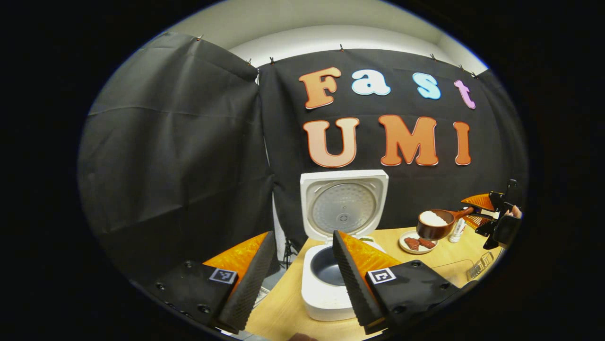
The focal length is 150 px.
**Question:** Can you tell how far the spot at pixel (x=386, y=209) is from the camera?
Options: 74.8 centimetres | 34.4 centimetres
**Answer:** 74.8 centimetres

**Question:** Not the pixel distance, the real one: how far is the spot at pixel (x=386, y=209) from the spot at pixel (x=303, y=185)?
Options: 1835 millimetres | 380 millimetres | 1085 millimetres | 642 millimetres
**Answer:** 642 millimetres

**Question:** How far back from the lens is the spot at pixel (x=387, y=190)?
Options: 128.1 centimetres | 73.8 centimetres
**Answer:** 73.8 centimetres

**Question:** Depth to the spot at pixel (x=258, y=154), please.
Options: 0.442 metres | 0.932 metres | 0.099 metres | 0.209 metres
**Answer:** 0.932 metres

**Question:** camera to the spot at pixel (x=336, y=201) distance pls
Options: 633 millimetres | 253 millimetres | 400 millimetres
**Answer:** 400 millimetres

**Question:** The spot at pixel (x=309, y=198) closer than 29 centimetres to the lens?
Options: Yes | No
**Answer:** No

